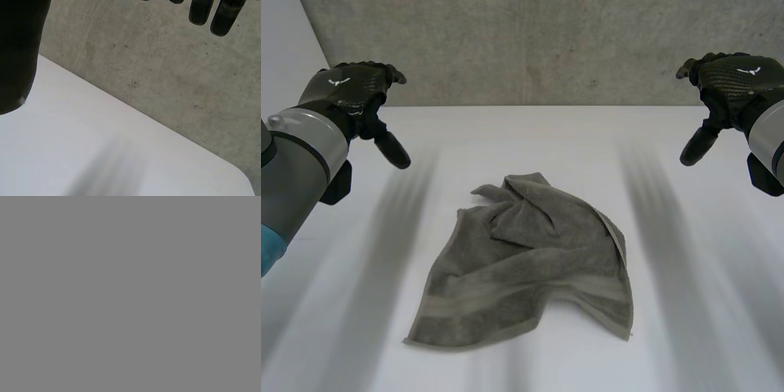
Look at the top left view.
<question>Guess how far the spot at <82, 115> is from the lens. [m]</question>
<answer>0.567 meters</answer>
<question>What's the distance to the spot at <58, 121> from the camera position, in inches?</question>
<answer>19.9 inches</answer>
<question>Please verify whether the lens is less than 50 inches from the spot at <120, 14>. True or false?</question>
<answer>true</answer>
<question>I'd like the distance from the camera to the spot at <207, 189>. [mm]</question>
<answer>538 millimeters</answer>
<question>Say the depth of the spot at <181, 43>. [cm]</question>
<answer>63.9 centimeters</answer>
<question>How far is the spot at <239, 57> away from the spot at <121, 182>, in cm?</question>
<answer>45.9 centimeters</answer>
